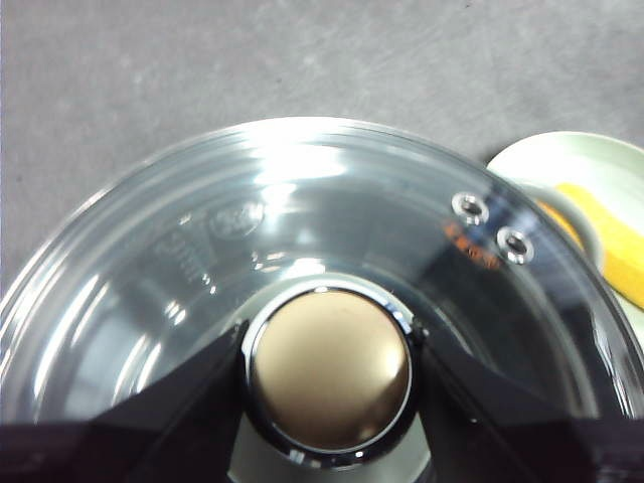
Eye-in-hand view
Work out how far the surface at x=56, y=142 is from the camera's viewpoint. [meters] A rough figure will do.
0.37 m
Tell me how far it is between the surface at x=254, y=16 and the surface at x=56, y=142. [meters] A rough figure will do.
0.22 m
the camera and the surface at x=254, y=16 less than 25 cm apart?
no
